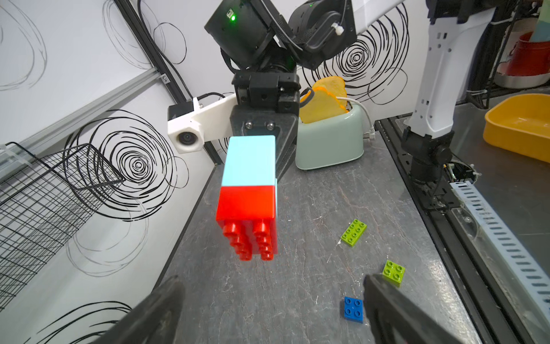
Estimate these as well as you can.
Q1. Seen by the camera, which item is not farther left, the small lime brick at <352, 234> or the light blue block at <249, 170>?
A) the light blue block
B) the small lime brick
A1. B)

Q2. If this photo were flipped top-to-bottom, which side of the light blue block at <249, 170> would the small lime brick at <352, 234> be on: right or left?
A) right
B) left
A2. A)

Q3. Would the small lime brick at <352, 234> need a longer hook than the light blue block at <249, 170> to pull it in to the camera?
A) no
B) yes
A3. B)

Q4. Would a stick that only spans the distance from the camera to the small lime brick at <352, 234> be long enough to touch the light blue block at <249, 170> from the camera?
A) no
B) yes
A4. B)

Q5. Discarding the one that sits lower in the picture, which of the small lime brick at <352, 234> or the light blue block at <249, 170> is kept?
A) the small lime brick
B) the light blue block
A5. B)

